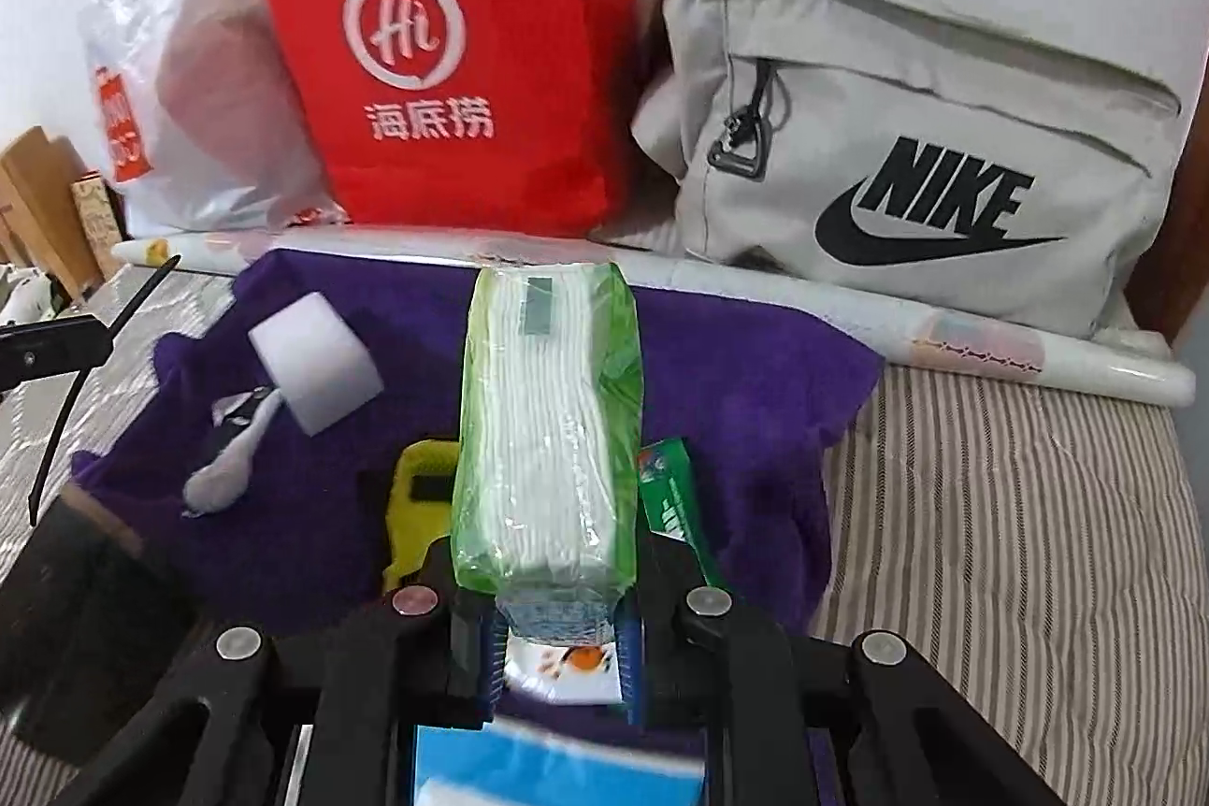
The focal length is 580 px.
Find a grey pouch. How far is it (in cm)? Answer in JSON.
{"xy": [906, 156], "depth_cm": 23.3}
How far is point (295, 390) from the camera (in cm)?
26.7
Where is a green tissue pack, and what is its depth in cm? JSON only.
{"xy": [547, 417], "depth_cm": 8.4}
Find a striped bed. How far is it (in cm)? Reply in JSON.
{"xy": [1017, 531], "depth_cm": 19.5}
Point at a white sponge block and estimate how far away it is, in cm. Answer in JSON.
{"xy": [316, 374], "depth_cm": 27.2}
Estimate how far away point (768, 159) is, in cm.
27.1
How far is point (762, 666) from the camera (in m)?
0.062
